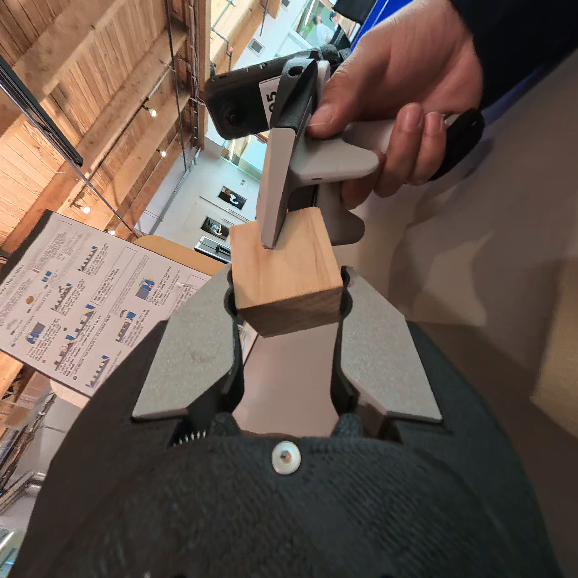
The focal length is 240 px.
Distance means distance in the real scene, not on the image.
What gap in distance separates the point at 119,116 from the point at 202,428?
5.18 metres

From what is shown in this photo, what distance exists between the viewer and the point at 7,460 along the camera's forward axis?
4248mm

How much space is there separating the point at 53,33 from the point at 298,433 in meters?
4.26

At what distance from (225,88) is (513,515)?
0.26 metres

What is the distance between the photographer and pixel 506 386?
104mm

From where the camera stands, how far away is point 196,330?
0.284ft

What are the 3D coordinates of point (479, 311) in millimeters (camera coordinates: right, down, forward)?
(101, 12, 128)

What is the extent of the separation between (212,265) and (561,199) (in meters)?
0.48

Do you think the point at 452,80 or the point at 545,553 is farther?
the point at 452,80

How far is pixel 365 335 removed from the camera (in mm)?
85

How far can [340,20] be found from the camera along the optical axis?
418.3 cm

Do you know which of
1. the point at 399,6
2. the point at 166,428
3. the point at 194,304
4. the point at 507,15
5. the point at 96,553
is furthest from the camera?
the point at 399,6

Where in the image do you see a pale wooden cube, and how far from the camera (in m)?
(286, 281), 0.109 m

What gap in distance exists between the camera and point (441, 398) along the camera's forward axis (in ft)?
0.21

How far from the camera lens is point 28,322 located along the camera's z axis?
1.549 ft

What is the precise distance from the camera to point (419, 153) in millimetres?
155

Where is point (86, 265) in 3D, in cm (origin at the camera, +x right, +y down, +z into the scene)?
(-41.6, -4.9, 49.9)

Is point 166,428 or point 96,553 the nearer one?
point 96,553
